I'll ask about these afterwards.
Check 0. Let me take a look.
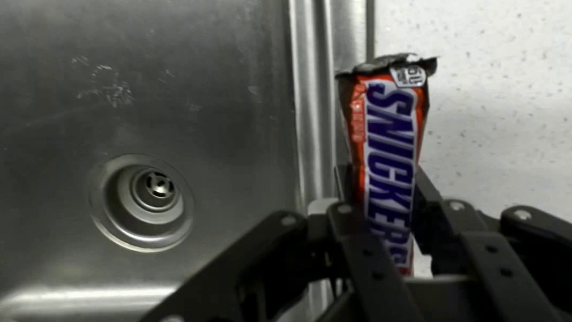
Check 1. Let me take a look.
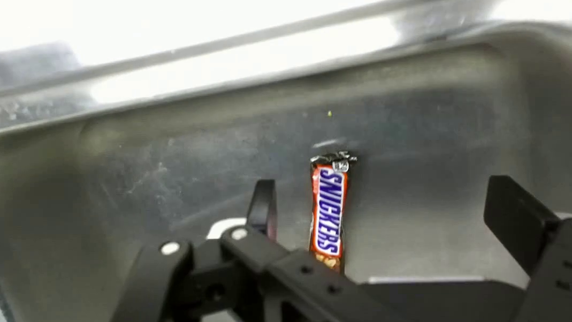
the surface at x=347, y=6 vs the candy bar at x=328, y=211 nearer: surface at x=347, y=6
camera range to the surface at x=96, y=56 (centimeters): 18.8
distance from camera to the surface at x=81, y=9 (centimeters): 18.3
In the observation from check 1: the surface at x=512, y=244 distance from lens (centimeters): 13.5
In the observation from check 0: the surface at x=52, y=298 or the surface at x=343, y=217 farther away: surface at x=52, y=298
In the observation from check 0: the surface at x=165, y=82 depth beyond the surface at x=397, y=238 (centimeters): 23.7
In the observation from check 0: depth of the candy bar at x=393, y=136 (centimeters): 13.4
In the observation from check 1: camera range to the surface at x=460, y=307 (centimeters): 8.3
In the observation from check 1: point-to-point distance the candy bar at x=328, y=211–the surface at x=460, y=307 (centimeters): 22.4
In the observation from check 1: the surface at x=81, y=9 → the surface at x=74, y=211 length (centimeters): 20.0
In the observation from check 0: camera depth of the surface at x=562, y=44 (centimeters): 23.0
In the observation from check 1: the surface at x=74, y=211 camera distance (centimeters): 33.0
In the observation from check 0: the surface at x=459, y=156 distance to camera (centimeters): 25.9
